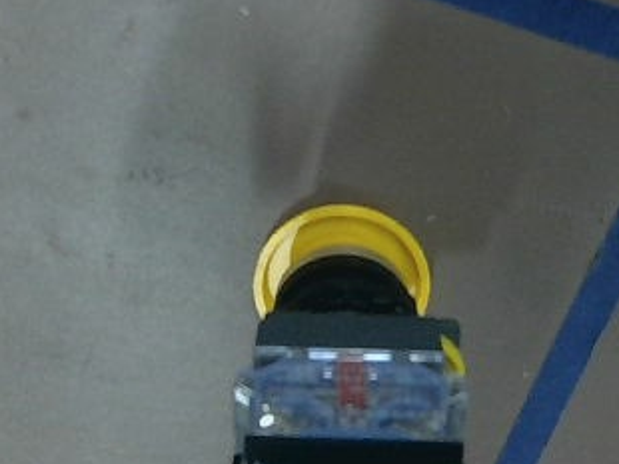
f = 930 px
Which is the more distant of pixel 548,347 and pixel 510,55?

Pixel 548,347.

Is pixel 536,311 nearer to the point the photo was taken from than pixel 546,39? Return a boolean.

False

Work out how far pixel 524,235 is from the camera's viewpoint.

8.0 in.

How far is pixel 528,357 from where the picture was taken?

8.6 in.

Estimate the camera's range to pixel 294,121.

7.6 in.

